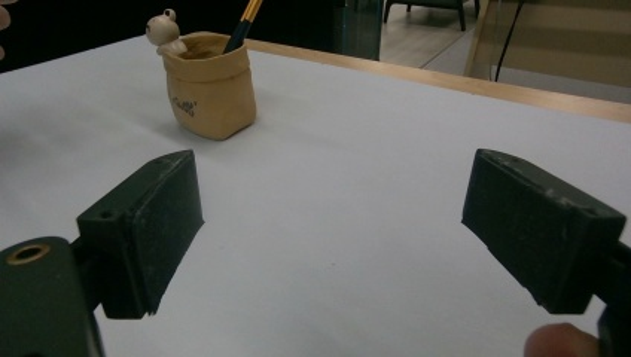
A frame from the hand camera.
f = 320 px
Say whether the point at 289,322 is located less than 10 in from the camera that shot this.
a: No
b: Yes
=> b: Yes
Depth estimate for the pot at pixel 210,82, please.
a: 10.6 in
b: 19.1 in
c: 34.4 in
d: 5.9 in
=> a: 10.6 in
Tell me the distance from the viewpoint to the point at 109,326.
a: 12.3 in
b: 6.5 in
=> b: 6.5 in
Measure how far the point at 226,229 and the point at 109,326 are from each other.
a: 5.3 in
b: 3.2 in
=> b: 3.2 in
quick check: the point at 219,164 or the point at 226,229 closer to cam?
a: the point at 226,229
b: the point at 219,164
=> a: the point at 226,229
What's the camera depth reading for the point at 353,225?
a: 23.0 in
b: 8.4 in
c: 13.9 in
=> b: 8.4 in
